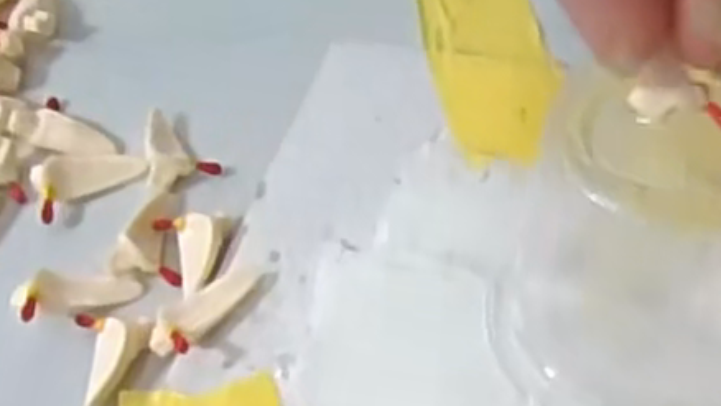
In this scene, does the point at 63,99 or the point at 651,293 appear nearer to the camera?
the point at 651,293

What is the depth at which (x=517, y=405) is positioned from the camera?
0.429 ft

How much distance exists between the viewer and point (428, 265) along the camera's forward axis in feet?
0.48

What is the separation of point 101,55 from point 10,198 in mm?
32

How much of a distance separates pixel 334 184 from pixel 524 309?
0.121ft

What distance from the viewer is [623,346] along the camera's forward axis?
0.444 ft

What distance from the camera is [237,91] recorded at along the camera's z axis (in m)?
0.18

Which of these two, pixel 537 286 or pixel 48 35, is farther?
pixel 48 35

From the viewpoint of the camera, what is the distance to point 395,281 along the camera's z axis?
14.5 centimetres

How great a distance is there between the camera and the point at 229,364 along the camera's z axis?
14.3cm

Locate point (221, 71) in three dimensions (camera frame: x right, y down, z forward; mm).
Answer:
(-22, -21, 181)

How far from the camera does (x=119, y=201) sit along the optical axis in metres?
0.17

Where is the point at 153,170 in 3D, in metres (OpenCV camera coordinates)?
(-0.030, -0.005, 0.165)

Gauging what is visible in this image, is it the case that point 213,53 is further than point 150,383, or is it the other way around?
point 213,53

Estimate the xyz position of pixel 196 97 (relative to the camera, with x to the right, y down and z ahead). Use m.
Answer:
(-0.026, -0.017, 0.178)

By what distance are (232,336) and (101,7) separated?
0.255 ft

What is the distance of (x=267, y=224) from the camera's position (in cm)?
15.8

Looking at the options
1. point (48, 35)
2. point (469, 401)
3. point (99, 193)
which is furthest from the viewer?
point (48, 35)

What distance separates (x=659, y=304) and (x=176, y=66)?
8.8cm

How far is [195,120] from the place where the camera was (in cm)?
17.5

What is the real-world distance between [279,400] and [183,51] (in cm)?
7.1

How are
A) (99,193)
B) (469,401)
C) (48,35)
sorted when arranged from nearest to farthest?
(469,401) → (99,193) → (48,35)
